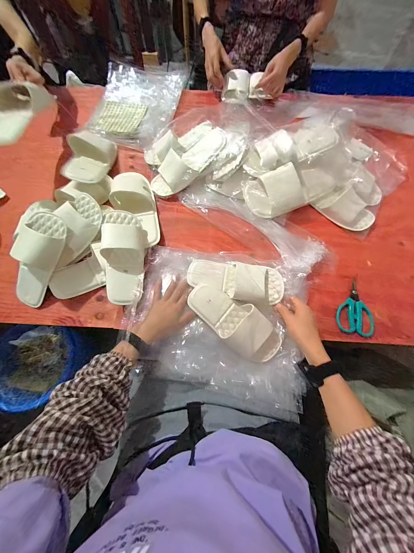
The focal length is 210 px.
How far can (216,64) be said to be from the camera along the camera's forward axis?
70.9 cm

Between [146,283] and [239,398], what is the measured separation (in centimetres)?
33.2

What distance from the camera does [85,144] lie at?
62.4 centimetres

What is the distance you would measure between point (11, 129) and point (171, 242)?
48.7 cm

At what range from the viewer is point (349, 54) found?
1.580 metres

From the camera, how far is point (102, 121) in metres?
0.728

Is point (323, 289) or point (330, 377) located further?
point (323, 289)

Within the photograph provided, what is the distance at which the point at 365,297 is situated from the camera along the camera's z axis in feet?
1.719

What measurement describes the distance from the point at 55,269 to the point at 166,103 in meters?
0.695

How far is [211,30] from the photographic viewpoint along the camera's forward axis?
27.82 inches

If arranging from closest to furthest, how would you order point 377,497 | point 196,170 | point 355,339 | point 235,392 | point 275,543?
1. point 275,543
2. point 377,497
3. point 235,392
4. point 355,339
5. point 196,170

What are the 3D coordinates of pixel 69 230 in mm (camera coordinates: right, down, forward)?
(-313, -104, 476)

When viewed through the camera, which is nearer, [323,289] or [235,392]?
[235,392]

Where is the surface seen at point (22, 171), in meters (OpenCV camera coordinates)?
(-0.585, -0.333, 0.664)

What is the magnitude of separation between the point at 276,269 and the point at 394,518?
0.404 m

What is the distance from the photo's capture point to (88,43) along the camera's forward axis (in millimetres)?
872

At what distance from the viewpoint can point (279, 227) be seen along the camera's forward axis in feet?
1.906

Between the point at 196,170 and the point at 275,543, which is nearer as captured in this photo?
the point at 275,543

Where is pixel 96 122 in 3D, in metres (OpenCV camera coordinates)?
(-0.381, -0.531, 0.721)

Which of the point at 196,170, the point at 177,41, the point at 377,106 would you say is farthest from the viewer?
the point at 177,41

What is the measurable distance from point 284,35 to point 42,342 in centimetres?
140.0

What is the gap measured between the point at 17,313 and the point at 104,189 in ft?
1.282

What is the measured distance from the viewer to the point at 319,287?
1.717 ft
